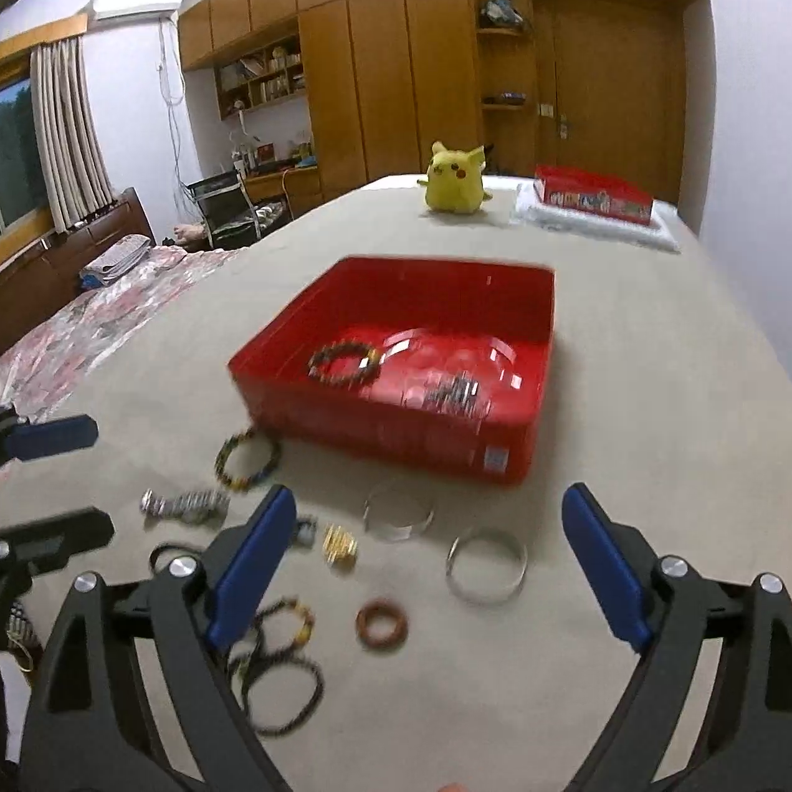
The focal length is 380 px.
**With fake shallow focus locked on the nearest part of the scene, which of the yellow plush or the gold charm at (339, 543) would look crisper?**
the gold charm

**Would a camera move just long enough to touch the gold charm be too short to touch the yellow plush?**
yes

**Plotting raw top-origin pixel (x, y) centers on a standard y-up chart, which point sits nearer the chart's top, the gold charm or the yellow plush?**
the gold charm

